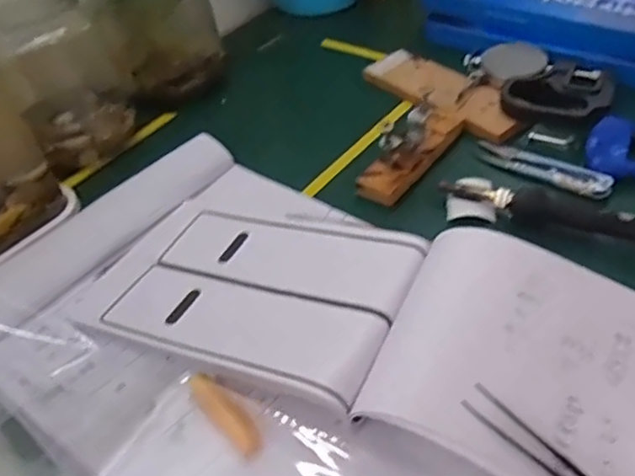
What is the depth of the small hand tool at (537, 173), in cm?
44.2
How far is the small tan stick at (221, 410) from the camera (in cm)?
31.3
